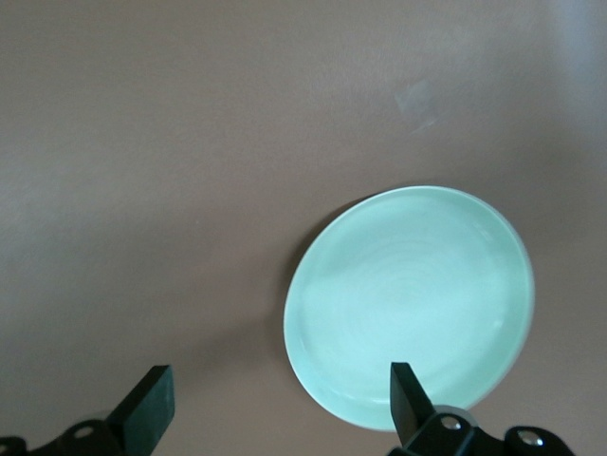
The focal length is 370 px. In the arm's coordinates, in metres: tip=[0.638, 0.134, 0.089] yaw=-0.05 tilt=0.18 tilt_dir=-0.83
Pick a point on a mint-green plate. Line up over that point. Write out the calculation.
Mint-green plate: at (418, 277)
Where the gripper would land: (273, 293)
Offset right in the picture ≈ 0.105 m
Offset up in the picture ≈ 0.005 m
Picture right, in the arm's axes = (cos(yaw), sin(yaw)) = (cos(-0.05), sin(-0.05)) = (0.999, -0.050)
Picture up, in the arm's axes = (-sin(yaw), cos(yaw)) = (0.050, 0.999)
Move = offset right × picture right + offset up × picture up = 0.105 × (0.999, -0.050) + 0.005 × (0.050, 0.999) = (0.105, 0.000) m
Target = tip + move = (0.638, 0.134) + (0.105, 0.000) = (0.743, 0.134) m
Length of the move = √(0.105² + 0.000²) = 0.105 m
Lined up already (within 0.02 m)? 0.105 ≥ 0.02, so no
